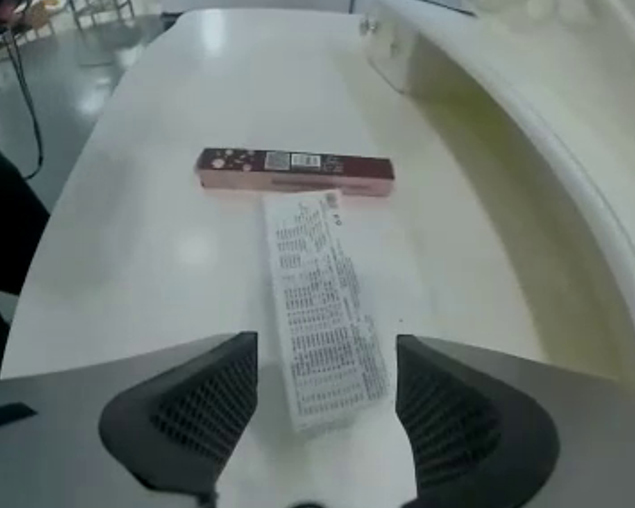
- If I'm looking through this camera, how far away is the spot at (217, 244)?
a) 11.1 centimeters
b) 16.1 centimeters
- b
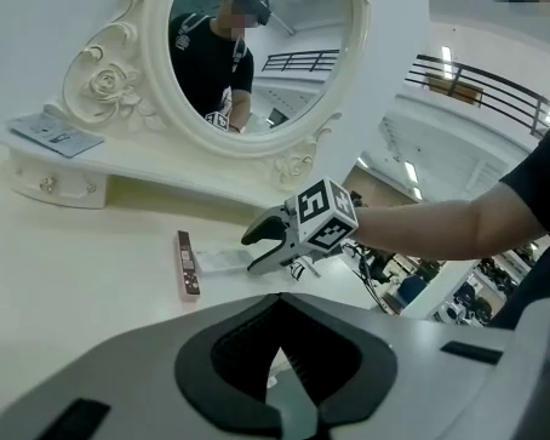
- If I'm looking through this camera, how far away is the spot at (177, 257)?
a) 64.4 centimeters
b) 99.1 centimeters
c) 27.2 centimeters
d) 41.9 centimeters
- c
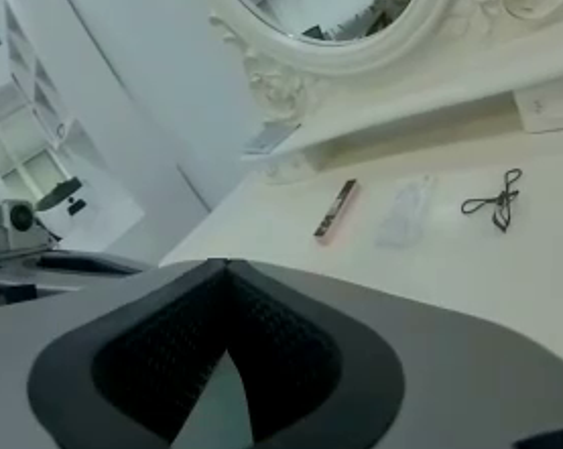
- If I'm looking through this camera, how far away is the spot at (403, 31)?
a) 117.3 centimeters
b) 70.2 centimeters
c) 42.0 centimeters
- c
